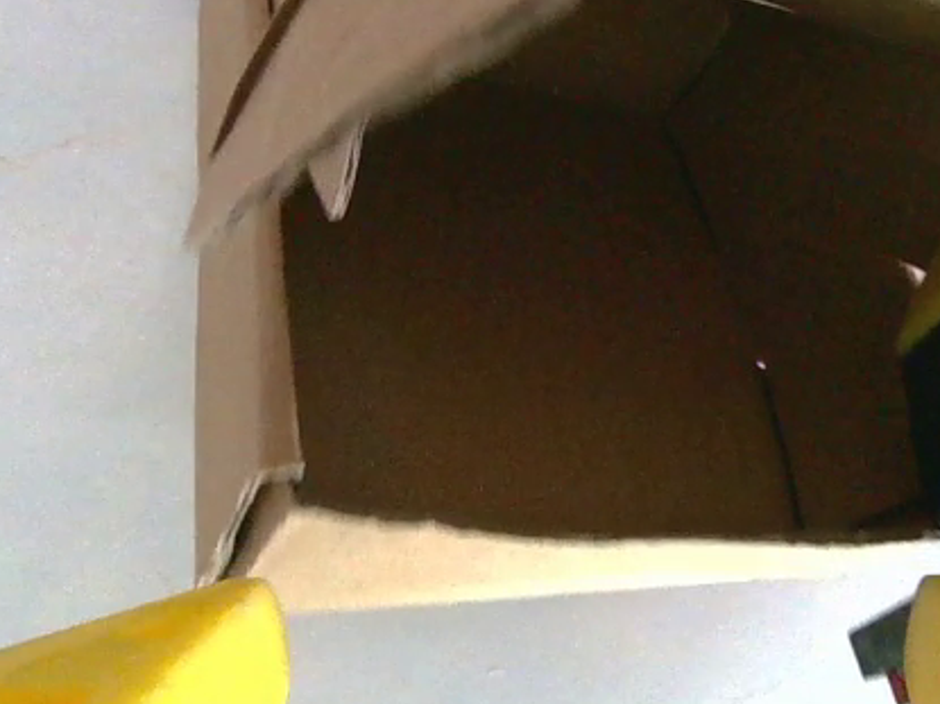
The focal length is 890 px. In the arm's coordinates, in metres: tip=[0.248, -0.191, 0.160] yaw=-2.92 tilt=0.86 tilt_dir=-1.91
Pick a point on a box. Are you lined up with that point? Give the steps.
Box: pixel (587, 141)
Going straight down, the gripper lands at: (281, 566)
Offset right in the image: about 0.076 m
Offset up in the image: about 0.119 m
Image right, in the arm's axes = (cos(yaw), sin(yaw)) = (cos(-2.92), sin(-2.92)) = (-0.976, -0.220)
Image up, in the arm's axes = (-sin(yaw), cos(yaw)) = (0.220, -0.976)
Move = offset right * image right + offset up * image up = 0.076 * (-0.976, -0.220) + 0.119 * (0.220, -0.976) = (-0.048, -0.133) m
Goal = tip + move = (0.248, -0.191) + (-0.048, -0.133) = (0.200, -0.324) m
Length of the move = sqrt((-0.048)^2 + (-0.133)^2) = 0.141 m
Lined up (within 0.02 m)? 0.141 >= 0.02, so no
